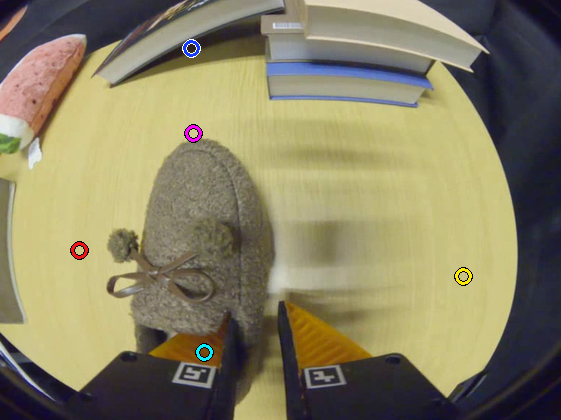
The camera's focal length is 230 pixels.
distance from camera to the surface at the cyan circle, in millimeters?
80 millimetres
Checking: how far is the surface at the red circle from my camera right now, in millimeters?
166 millimetres
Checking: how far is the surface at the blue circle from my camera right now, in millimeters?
233 millimetres
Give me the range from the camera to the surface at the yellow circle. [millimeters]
151 millimetres
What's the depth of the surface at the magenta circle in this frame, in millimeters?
195 millimetres
